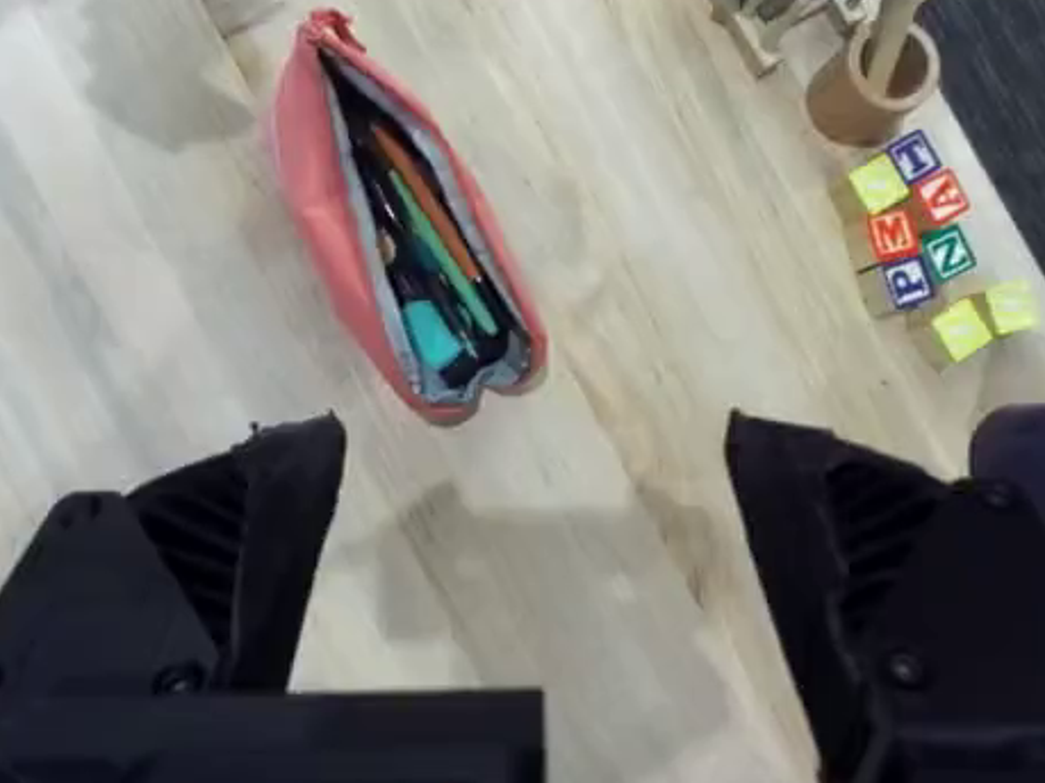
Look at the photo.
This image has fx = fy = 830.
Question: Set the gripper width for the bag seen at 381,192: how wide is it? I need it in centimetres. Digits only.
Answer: 9.2

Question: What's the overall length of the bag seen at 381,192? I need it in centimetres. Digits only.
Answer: 21.2

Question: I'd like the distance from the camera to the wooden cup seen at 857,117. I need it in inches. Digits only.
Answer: 20.2

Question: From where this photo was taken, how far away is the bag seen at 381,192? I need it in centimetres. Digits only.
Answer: 46.9

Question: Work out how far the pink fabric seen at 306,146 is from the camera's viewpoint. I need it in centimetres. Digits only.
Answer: 43.1

